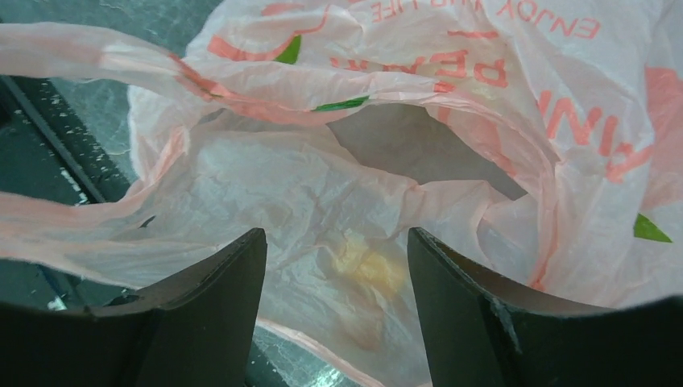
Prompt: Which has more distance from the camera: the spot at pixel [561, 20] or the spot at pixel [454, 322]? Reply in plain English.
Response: My answer is the spot at pixel [561, 20].

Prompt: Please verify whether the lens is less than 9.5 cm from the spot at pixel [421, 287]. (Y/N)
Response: N

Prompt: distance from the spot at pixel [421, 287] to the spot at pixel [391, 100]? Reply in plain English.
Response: approx 7.4 cm

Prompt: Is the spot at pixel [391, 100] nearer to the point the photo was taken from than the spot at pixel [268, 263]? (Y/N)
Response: Y

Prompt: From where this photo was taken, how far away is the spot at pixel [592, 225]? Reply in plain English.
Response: The depth is 11.4 cm.

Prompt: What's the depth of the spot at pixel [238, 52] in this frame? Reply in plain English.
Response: About 17.9 cm from the camera.

